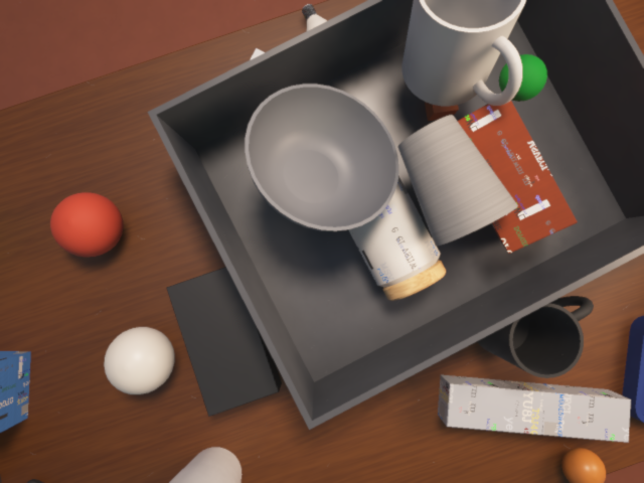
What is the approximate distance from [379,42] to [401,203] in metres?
0.178

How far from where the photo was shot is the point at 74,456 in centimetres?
48.5

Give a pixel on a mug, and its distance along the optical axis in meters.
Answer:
[460,52], 0.356 meters

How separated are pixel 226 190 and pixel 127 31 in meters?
0.972

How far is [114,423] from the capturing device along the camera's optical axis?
1.598 ft

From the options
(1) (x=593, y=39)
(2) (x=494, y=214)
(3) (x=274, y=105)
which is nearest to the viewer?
(2) (x=494, y=214)

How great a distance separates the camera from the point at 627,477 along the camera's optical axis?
3.802ft

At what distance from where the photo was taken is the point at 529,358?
0.446 meters

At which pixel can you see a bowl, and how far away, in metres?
(321, 157), 0.430 metres

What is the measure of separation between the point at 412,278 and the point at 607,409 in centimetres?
24.5

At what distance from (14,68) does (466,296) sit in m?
1.325

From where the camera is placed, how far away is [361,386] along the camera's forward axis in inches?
15.34

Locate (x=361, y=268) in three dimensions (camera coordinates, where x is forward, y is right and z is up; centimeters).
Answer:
(49.2, 4.4, -2.9)

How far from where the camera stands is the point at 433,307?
490mm

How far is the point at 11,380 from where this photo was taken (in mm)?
459

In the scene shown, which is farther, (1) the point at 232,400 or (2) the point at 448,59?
(1) the point at 232,400

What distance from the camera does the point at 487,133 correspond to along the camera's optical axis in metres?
0.407

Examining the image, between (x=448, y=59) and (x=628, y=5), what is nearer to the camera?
(x=448, y=59)

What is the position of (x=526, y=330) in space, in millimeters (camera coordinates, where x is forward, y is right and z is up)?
(488, 224, -97)

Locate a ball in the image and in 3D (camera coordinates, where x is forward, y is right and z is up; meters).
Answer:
(139, 360), at (0.427, -0.174, -0.114)
